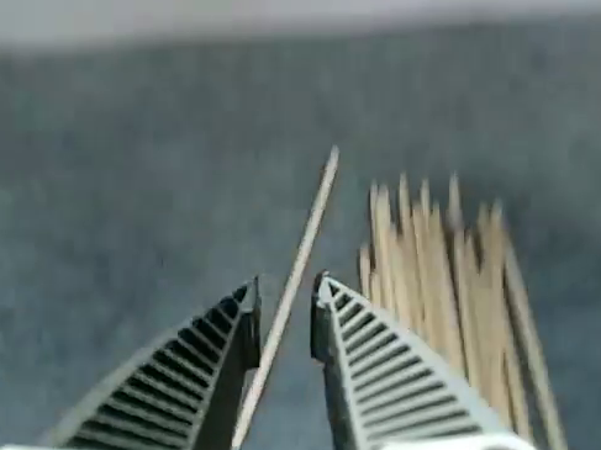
range delta the single chopstick seen at (299, 258) minus the point at (136, 393): 255 mm
nearer the camera, the point at (481, 414) or the point at (339, 194): The point at (481, 414)
distance from the point at (201, 276) to the single chopstick seen at (299, 258): 61 mm
the point at (198, 229) z-depth: 365 mm
the point at (339, 194) to the point at (574, 344) dist: 159 mm
the point at (574, 344) camera depth: 311 mm
